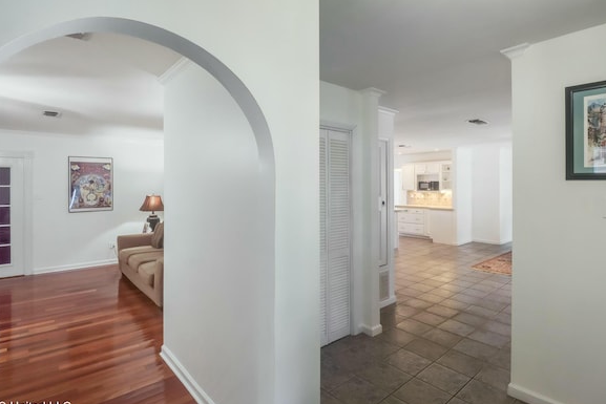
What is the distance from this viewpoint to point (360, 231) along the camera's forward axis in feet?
10.6

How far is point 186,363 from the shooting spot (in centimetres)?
250

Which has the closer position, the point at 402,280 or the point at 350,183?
the point at 350,183

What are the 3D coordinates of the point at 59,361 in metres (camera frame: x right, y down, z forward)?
(-2.12, 1.39, 2.85)

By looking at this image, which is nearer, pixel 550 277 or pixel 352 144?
pixel 550 277

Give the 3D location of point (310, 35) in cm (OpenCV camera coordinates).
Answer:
(4, -80, 152)

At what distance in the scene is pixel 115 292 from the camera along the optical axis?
4.78 meters

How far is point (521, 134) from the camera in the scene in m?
2.12

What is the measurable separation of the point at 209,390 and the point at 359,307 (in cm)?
163

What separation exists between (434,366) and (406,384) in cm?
38

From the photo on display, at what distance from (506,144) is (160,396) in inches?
321

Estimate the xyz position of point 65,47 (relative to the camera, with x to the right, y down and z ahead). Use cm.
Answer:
(-169, -110, 234)

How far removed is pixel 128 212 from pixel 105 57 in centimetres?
487

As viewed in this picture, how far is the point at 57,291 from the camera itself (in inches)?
189

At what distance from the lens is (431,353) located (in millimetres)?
2803

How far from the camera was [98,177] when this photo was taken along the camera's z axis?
20.7 ft

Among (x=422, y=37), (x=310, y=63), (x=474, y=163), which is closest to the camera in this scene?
(x=310, y=63)

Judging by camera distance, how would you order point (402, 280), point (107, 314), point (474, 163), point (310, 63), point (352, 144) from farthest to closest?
point (474, 163) > point (402, 280) > point (107, 314) > point (352, 144) > point (310, 63)

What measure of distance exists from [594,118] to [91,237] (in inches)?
292

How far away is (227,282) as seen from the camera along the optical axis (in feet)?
6.29

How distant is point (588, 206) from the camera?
1873 mm

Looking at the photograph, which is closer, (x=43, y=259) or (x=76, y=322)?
(x=76, y=322)

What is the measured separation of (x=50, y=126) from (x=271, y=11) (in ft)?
17.7
